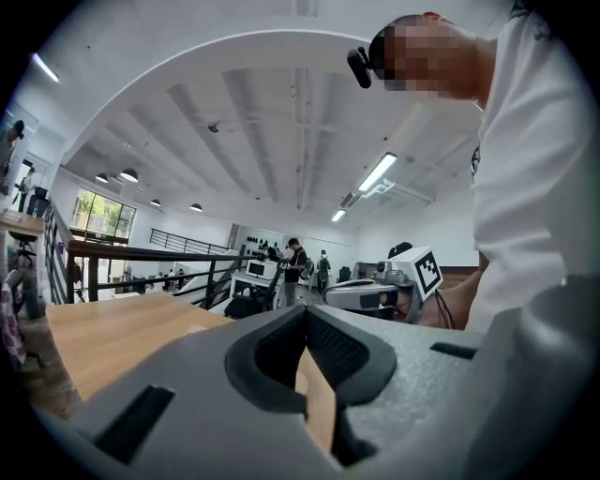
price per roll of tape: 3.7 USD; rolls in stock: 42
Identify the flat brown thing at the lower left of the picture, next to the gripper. A wooden tabletop
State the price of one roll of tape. One roll of tape costs 3.7 USD.
Estimate, in the real 3D scene, the distance from the ceiling near x=281, y=122 to the spot at x=276, y=212. Measure in meters. It comes to 4.09 m.
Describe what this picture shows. A fisheye view from a gripper shows a person in a white shirt beside a wooden tabletop in a large white room, with a railing and other people in the background.
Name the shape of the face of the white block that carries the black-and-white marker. Square
Work out how far the ceiling near x=281, y=122 is from the camera's viewpoint. Measure in meters. It's 2.21 m away.
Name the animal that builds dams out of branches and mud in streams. Beaver
